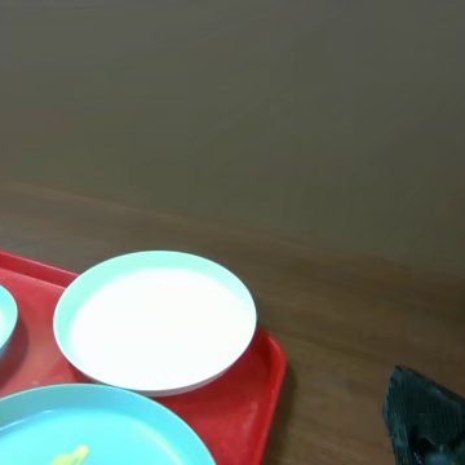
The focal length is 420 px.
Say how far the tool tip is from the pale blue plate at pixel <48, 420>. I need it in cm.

24.8 cm in a straight line.

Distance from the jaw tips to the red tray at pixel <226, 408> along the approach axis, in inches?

6.5 in along the approach axis.

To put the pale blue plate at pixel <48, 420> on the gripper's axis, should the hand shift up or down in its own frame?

The gripper should go down.

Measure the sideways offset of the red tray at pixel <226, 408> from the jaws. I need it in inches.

About 1.3 in to the right, I think.

